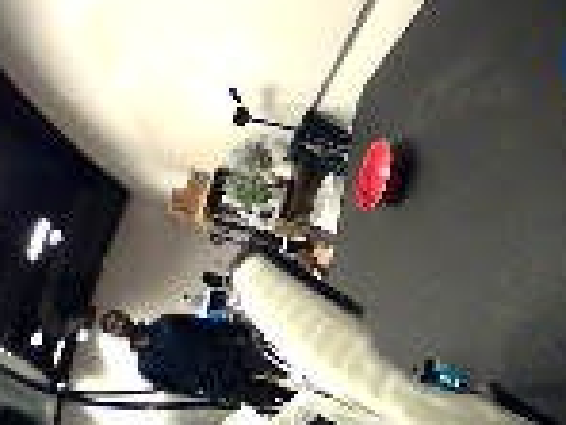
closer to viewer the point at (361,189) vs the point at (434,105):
the point at (434,105)
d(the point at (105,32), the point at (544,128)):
163.0 cm
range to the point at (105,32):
109.9 cm
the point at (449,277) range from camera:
42.4 cm
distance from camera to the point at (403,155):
65.8 cm
